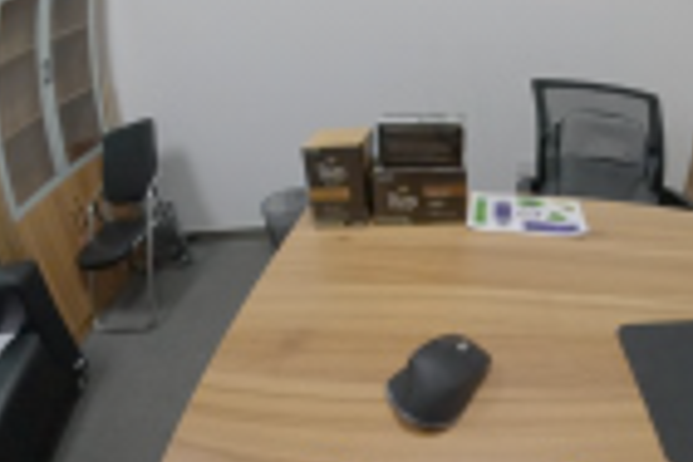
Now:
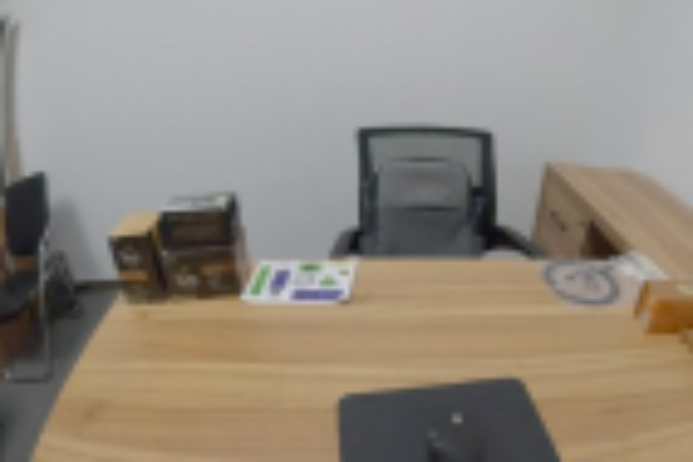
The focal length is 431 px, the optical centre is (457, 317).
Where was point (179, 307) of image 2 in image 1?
[388, 232]
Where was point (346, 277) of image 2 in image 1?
[573, 214]
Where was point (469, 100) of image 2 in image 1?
[618, 64]
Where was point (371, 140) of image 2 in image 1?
[546, 90]
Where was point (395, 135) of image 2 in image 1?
[569, 88]
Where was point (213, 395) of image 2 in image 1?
[470, 321]
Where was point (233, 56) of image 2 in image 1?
[372, 6]
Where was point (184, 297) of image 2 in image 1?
[394, 221]
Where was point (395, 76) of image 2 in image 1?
[546, 35]
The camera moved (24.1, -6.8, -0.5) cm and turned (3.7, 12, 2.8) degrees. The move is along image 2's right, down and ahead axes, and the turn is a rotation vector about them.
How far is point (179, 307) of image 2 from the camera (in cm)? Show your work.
In image 1: (388, 232)
Lens distortion: too large to triangulate
Depth ≈ 65.2 cm
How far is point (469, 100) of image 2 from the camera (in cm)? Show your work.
In image 1: (618, 64)
Lens distortion: too large to triangulate
Depth ≈ 165.2 cm
